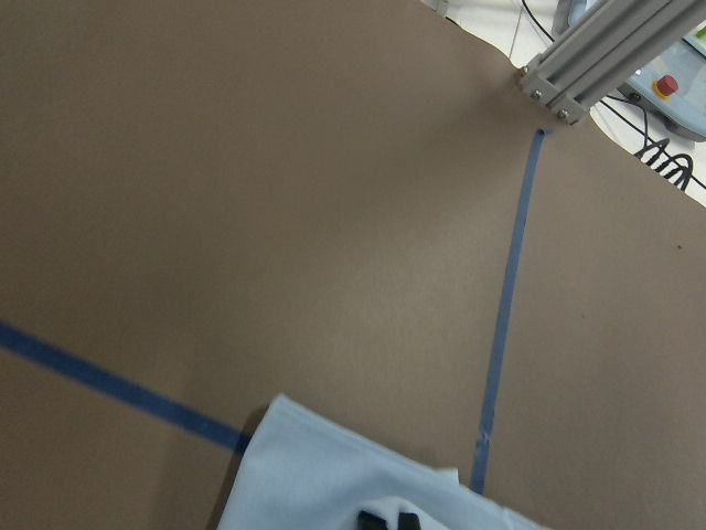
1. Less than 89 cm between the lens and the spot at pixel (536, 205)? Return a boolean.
true
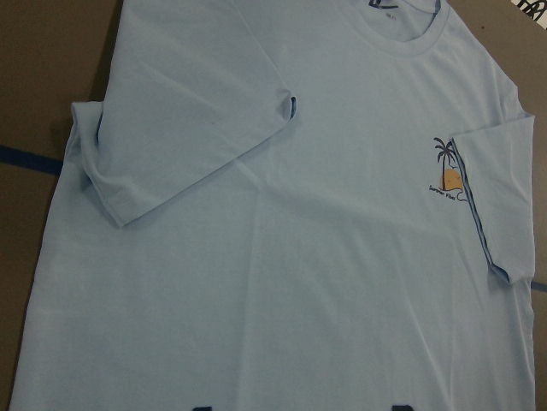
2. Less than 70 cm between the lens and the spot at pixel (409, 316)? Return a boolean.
true
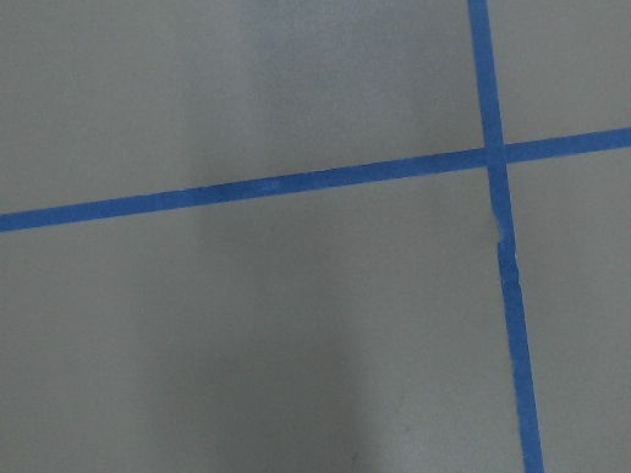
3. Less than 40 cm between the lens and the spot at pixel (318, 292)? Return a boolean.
true
